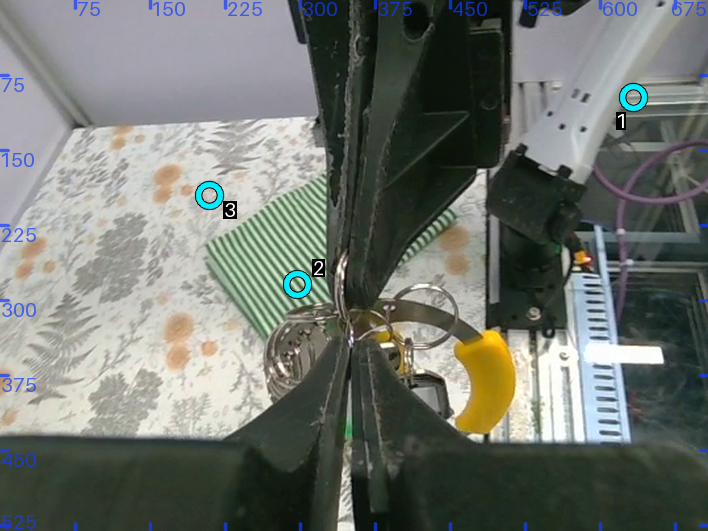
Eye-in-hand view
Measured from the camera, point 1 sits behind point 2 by 94 millimeters.
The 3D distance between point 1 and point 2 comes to 538 millimeters.
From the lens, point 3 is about 753 millimeters away.
